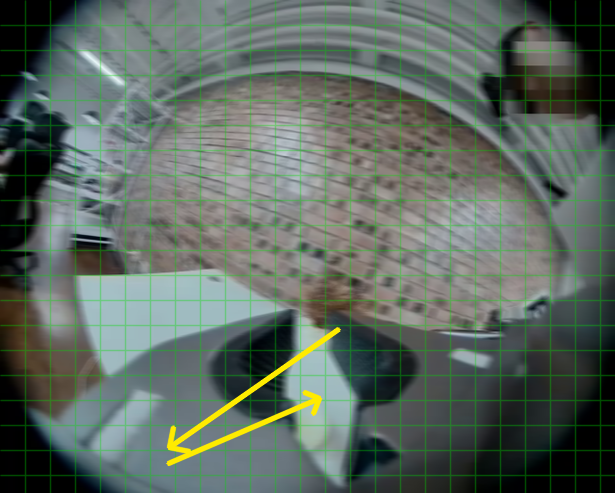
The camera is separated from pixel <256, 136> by 74.2 centimeters.
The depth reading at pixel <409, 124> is 62.7 centimeters.
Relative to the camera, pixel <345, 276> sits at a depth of 60.4 centimeters.
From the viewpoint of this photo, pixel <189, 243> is 72.9 centimeters away.
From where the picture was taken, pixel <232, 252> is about 68.2 centimeters away.
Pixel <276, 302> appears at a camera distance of 62.9 centimeters.
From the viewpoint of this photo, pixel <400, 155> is 62.0 centimeters away.
